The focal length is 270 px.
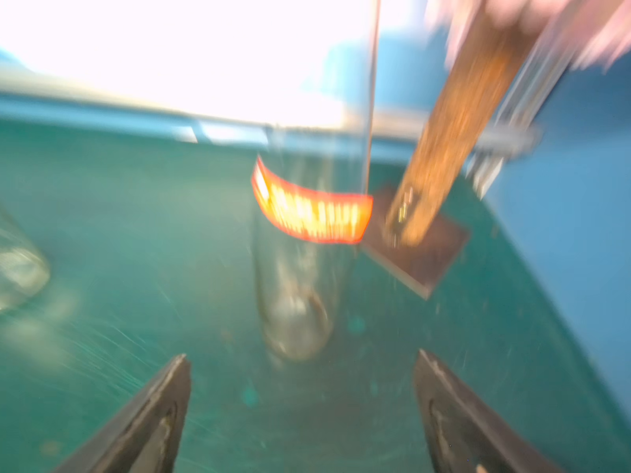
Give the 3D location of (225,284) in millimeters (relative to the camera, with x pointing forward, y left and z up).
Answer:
(315, 109, -53)

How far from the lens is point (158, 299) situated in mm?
288

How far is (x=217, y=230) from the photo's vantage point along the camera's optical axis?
37.1 cm

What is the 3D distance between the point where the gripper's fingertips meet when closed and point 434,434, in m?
0.046

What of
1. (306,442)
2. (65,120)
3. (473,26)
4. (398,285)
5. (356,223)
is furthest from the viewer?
(65,120)

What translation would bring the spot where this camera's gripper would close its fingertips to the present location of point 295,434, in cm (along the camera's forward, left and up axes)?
(13.4, 1.2, -11.0)

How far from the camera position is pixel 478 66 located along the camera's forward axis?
22.0 centimetres

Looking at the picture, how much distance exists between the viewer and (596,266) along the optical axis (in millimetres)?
349

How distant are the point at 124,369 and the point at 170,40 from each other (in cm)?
45.6

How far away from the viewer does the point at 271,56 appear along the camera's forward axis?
421mm

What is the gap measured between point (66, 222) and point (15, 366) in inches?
7.24

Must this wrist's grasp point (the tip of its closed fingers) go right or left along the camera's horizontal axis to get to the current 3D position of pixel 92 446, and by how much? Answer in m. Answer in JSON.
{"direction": "left", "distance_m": 0.044}

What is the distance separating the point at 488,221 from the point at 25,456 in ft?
1.974

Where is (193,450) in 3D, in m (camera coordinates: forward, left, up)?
(0.212, 0.097, -0.157)

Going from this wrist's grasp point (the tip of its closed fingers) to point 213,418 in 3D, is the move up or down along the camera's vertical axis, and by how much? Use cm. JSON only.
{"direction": "down", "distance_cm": 9.9}

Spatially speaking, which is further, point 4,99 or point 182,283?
point 4,99

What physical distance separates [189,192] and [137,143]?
0.615 ft

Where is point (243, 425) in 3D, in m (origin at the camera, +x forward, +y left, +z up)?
(0.229, 0.062, -0.148)

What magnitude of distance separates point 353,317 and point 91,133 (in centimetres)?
58.4

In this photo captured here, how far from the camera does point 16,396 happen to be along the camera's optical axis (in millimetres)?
209

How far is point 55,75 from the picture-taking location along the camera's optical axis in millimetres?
441

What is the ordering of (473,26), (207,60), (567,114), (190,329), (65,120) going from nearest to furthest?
(473,26)
(190,329)
(567,114)
(207,60)
(65,120)

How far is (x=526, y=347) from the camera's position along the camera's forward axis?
1.065 feet

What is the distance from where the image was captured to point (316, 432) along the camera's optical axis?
0.771ft

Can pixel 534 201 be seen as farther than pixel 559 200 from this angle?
Yes

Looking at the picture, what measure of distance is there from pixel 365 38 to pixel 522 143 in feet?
1.516

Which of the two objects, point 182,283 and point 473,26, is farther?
point 182,283
